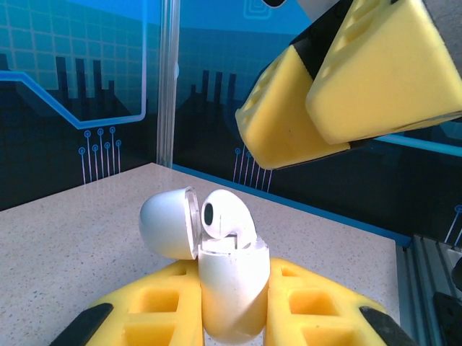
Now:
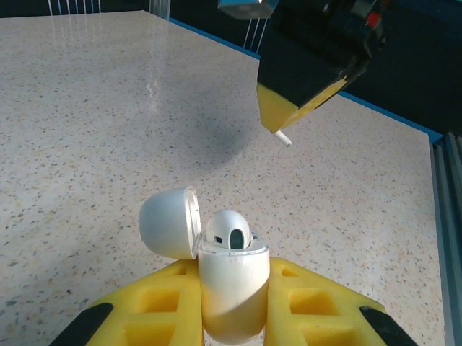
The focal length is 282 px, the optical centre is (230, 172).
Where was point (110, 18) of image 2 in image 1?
[127, 176]
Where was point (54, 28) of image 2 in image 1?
[87, 196]
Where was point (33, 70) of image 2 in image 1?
[74, 239]
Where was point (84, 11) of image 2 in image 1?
[108, 174]
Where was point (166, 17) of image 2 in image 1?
[170, 165]
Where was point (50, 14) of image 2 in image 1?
[84, 183]
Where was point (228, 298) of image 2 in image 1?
moved
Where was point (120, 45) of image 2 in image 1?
[136, 202]
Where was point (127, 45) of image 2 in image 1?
[141, 200]
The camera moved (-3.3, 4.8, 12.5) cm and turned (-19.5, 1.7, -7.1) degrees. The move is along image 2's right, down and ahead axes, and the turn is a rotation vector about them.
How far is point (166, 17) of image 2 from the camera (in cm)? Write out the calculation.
Match in image 1: (170, 165)
Lens distortion: small
Without the rotation = (170, 165) rotated by (19.5, -1.7, 7.1) degrees = (164, 55)
Parallax in y = 55 - 17 = 38 px
Pixels from centre = 55 - 172 = -117 px
Depth = (focal length * move down - pixels from centre * move ahead) / parallax = (282 * 4.8 - (-117) * 12.5) / 38 = (1353.6 - (-1462.5)) / 38 = 2816.1 / 38 = 74.1 cm
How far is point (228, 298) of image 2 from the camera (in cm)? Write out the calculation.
Match in image 1: it moved, so can't triangulate
Depth: about 7.2 cm
